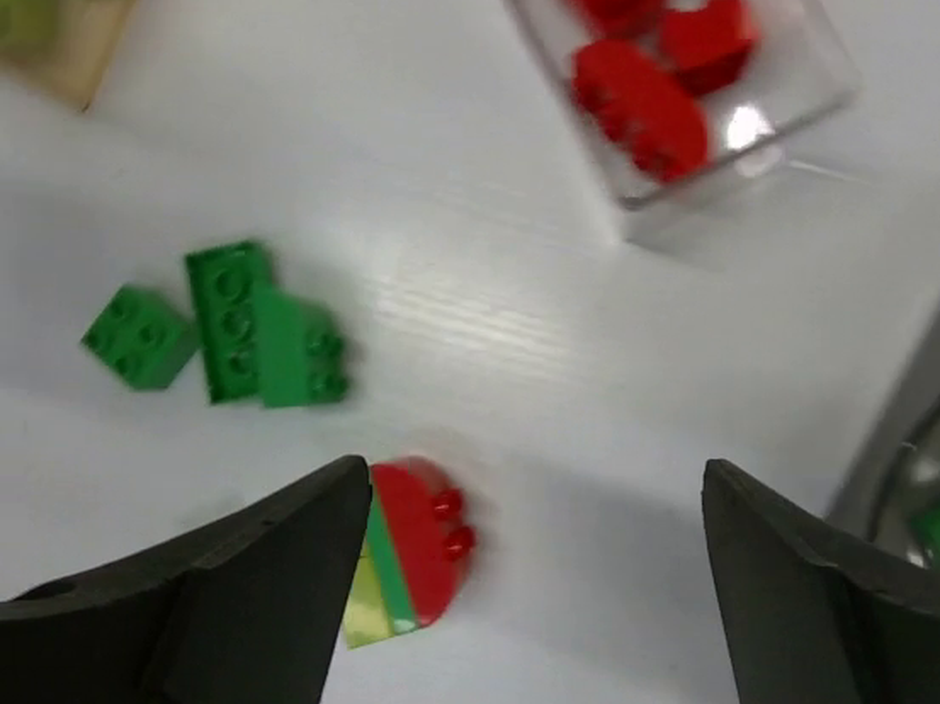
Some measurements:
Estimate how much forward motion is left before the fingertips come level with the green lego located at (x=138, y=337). around 101 mm
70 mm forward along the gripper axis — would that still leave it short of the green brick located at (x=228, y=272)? yes
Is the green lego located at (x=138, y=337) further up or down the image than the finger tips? up
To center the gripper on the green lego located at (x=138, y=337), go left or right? left
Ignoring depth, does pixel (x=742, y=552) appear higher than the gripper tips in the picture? no
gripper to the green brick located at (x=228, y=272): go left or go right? left
